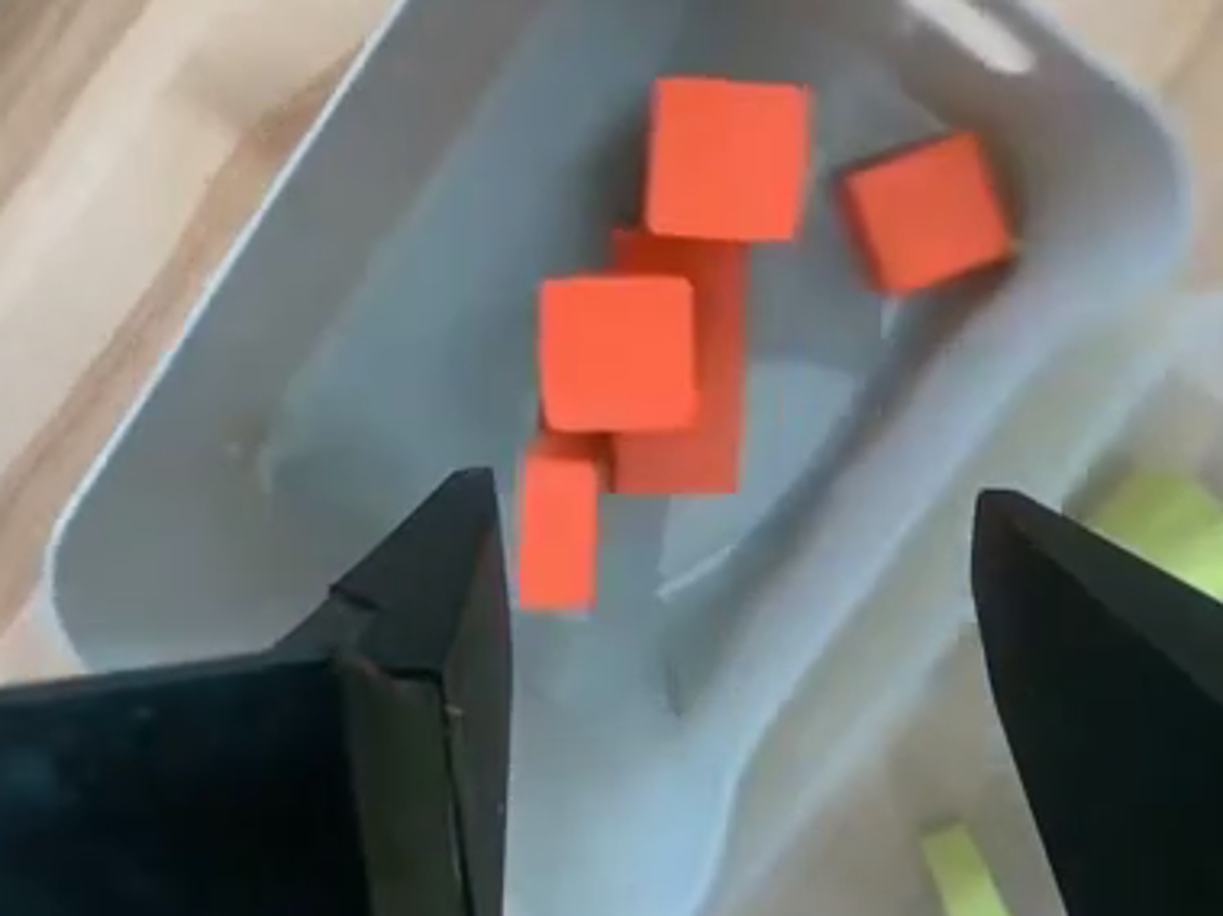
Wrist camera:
If a spotlight crossed the photo starting at the right edge, would it light the lime green block seen at 960,869 before or after lighting the centre?
(1) before
(2) after
-> 1
Tapping the lime green block seen at 960,869 on its right edge sends it which way, away from the centre or toward the centre of the image?
(1) toward the centre
(2) away from the centre
-> 1
A scan reads the image's pixels row by row starting from the bottom. Which does it reach first, the lime green block seen at 960,869 or the red block seen at 730,130?
(1) the lime green block
(2) the red block
-> 1
